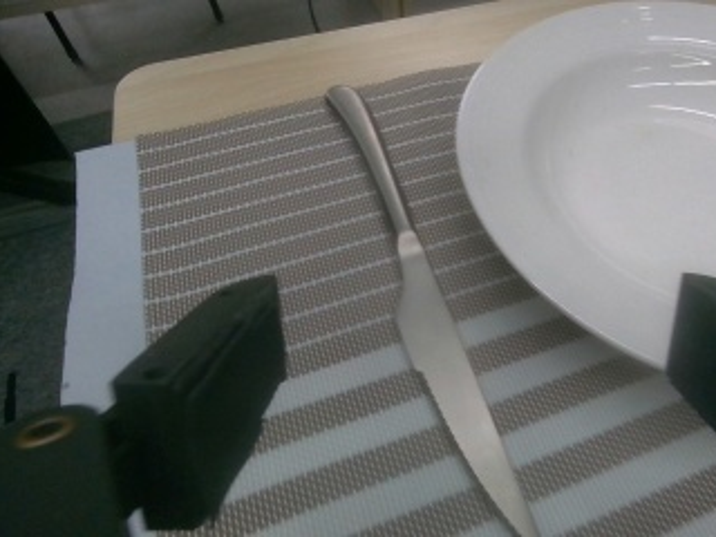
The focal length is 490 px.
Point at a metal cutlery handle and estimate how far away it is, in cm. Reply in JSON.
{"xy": [345, 99], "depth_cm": 25.1}
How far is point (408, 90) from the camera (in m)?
0.265
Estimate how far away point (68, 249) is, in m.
0.956
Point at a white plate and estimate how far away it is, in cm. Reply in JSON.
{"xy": [681, 133], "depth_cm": 24.0}
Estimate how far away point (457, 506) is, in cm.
15.4
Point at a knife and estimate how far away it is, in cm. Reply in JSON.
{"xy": [424, 318], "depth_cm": 18.8}
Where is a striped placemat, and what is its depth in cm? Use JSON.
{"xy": [260, 200], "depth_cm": 22.4}
